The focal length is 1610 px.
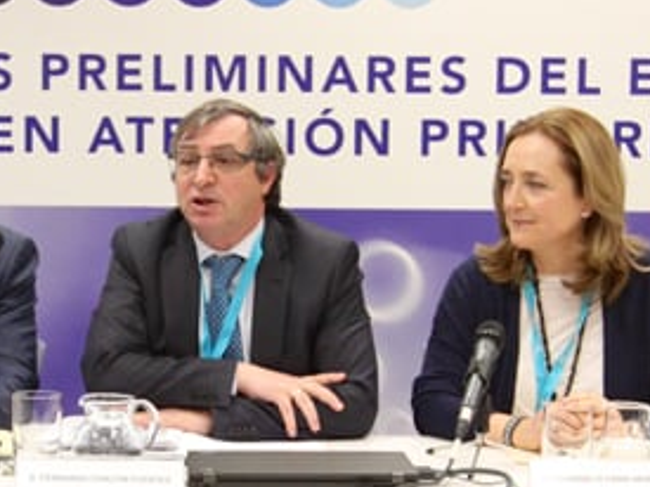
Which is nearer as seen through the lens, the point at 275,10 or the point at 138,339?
the point at 138,339

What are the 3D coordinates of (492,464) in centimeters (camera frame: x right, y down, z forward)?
(30, 39, 292)

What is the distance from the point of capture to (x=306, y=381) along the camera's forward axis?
323 cm

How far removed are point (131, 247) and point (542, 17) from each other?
4.66 ft

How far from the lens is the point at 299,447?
9.82ft

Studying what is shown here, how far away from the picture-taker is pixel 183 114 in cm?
426

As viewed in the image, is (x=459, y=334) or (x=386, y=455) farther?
(x=459, y=334)

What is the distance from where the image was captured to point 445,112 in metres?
4.29

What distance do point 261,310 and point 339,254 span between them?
213mm

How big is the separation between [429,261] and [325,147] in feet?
1.37

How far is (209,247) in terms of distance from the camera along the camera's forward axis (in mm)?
3471

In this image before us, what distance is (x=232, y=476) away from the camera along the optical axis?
262 cm

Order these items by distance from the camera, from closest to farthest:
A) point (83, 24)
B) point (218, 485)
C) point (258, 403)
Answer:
point (218, 485)
point (258, 403)
point (83, 24)

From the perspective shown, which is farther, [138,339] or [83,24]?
[83,24]

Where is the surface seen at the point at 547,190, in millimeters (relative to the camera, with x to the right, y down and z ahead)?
(445, -108, 3288)

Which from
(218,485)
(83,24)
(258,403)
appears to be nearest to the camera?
(218,485)

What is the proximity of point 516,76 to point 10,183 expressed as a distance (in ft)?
4.49

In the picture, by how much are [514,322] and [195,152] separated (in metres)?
0.75

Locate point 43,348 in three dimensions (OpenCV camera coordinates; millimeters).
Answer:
(-762, 286, 4327)

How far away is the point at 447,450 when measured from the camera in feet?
9.98

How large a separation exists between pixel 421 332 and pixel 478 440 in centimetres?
136

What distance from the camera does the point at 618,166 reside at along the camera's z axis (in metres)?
3.34

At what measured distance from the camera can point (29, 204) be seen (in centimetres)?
425
